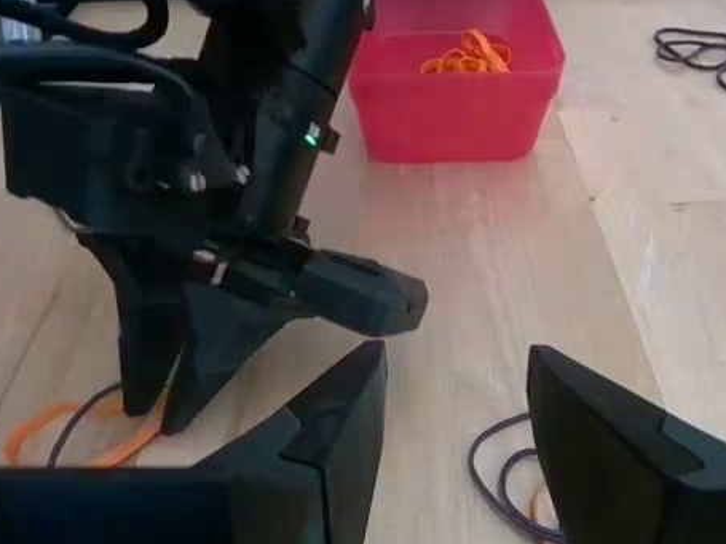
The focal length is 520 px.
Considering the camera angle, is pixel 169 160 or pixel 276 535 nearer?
pixel 276 535

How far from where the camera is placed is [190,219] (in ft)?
0.605

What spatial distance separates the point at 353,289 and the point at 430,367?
3.37 inches

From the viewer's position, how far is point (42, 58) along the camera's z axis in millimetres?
149

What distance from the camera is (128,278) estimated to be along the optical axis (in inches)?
8.51

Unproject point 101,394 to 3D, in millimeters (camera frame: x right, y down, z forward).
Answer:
(-121, 57, 254)

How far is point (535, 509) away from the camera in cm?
19.9

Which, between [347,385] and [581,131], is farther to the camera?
[581,131]

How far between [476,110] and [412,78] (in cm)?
4.3

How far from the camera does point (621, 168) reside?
0.316 meters

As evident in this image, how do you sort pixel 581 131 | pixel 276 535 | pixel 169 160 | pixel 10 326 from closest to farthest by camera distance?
pixel 276 535 → pixel 169 160 → pixel 10 326 → pixel 581 131

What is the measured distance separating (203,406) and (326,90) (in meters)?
0.142

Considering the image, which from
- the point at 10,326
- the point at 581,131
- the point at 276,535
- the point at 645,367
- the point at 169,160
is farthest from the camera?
the point at 581,131

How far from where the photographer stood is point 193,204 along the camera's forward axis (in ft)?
0.596

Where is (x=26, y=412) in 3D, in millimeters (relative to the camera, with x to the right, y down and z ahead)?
(-153, 65, 253)

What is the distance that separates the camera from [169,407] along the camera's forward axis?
0.223m

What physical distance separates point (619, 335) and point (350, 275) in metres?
0.148

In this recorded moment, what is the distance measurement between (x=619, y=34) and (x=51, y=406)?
0.475 m

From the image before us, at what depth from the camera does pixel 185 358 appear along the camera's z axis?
0.714 feet

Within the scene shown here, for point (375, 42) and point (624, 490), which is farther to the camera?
point (375, 42)

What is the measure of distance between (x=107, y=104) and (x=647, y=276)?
0.254 meters

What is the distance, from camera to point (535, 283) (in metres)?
0.267

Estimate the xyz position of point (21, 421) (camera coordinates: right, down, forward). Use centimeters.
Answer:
(-15.4, 6.8, 25.0)
